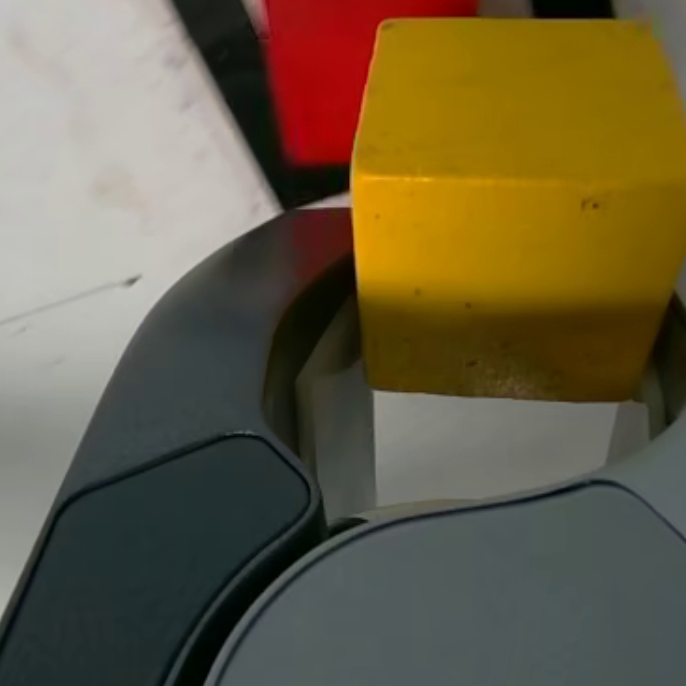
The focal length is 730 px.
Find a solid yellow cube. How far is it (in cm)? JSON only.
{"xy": [529, 176], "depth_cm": 8.0}
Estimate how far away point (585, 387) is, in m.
0.099
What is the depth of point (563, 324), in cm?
9.3
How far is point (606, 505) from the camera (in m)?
0.063
